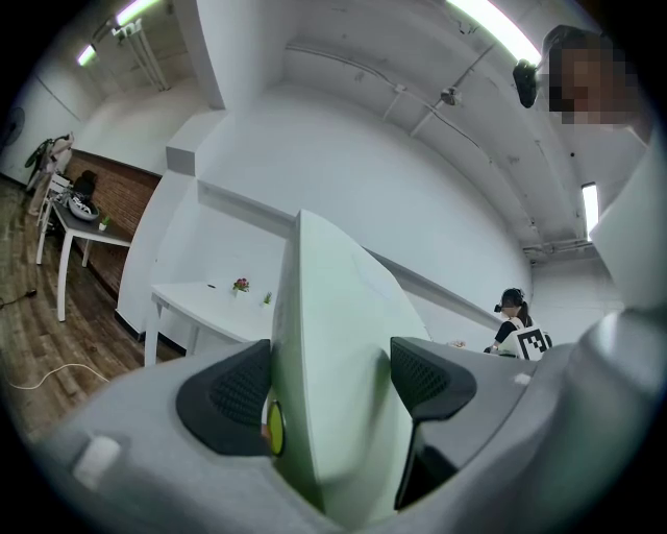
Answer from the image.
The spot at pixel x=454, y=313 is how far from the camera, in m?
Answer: around 1.70 m
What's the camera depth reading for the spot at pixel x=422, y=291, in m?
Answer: around 1.60 m
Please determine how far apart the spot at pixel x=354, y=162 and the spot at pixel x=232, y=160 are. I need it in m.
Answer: around 1.11 m
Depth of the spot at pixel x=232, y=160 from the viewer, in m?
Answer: around 1.09 m
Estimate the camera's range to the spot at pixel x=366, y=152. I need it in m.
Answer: around 1.38 m
